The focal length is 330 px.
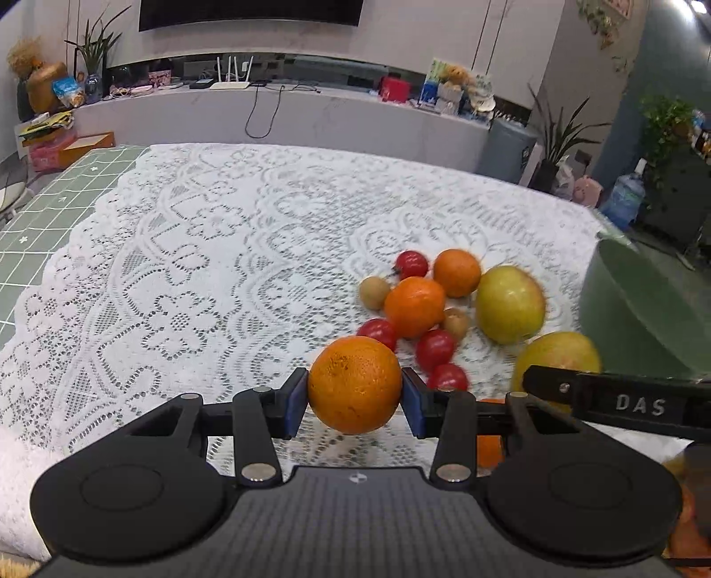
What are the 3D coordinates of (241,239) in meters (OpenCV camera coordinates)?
(-0.114, -0.056, 0.309)

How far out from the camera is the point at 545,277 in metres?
0.363

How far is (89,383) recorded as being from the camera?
0.171m

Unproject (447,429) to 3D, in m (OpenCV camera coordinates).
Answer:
(0.024, 0.035, 0.080)

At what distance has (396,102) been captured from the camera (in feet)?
5.056

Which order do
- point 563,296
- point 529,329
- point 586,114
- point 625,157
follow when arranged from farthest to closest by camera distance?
1. point 625,157
2. point 586,114
3. point 563,296
4. point 529,329

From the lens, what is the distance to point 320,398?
0.133 m

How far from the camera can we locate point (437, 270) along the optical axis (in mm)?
290

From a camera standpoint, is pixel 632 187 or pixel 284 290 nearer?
pixel 284 290

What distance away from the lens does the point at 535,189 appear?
189.9cm

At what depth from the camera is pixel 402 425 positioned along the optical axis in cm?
20.1

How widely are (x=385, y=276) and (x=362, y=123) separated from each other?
59.17 inches

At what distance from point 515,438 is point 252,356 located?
184 mm

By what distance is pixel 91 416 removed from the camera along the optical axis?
156mm

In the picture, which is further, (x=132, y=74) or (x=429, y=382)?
(x=132, y=74)

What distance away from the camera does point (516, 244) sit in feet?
1.336

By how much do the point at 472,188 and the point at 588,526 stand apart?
0.556 metres

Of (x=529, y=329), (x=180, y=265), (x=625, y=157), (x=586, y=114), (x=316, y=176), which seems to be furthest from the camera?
(x=625, y=157)

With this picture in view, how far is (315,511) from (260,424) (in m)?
0.039

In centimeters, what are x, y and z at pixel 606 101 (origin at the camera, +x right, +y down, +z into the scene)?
(179.8, -141.0, 155.6)

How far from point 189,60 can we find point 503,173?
187.4 cm

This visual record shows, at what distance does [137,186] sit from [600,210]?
9.217ft

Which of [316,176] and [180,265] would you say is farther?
[316,176]
